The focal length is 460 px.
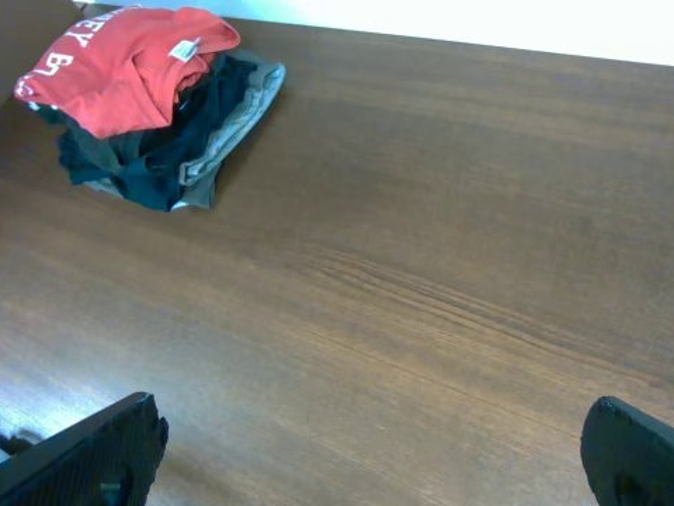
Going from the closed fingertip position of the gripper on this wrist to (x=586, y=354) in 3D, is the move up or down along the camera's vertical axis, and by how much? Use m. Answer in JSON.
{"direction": "down", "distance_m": 0.069}

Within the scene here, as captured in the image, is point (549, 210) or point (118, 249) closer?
point (549, 210)

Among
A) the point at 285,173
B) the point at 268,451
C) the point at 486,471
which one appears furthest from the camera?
the point at 285,173

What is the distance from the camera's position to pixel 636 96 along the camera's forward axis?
0.555 metres

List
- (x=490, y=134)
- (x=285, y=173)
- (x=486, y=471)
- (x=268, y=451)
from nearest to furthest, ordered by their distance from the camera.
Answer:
1. (x=486, y=471)
2. (x=268, y=451)
3. (x=490, y=134)
4. (x=285, y=173)

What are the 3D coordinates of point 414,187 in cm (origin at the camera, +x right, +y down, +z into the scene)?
(10.2, -8.5, 58.5)

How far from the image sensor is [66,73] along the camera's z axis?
611mm

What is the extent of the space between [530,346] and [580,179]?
0.716ft

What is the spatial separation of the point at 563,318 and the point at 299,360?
0.963 ft

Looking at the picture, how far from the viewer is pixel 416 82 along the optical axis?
664 millimetres

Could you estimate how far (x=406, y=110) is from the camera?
0.645 meters

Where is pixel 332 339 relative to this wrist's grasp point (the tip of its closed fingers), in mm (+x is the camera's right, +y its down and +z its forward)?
(-12, 64, 432)

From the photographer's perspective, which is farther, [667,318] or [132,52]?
[132,52]

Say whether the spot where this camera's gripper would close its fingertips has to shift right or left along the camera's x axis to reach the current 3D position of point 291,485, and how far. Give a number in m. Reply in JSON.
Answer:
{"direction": "left", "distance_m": 0.053}

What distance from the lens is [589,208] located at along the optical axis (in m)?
0.508

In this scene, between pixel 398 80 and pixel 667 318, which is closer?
pixel 667 318

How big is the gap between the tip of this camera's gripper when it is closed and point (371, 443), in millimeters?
406

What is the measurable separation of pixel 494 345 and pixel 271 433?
0.258 m

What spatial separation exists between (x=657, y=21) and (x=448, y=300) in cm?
42.8

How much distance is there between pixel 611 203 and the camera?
504 mm

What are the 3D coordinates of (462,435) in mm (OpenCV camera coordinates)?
(126, 181, 445)

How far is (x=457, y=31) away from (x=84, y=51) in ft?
1.689

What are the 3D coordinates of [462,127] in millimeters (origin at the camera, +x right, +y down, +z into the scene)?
(171, -171, 606)

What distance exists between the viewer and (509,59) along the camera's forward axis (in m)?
0.636

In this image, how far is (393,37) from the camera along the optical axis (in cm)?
71.6

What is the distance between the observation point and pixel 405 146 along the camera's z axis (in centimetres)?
61.8

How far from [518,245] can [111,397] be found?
52.1cm
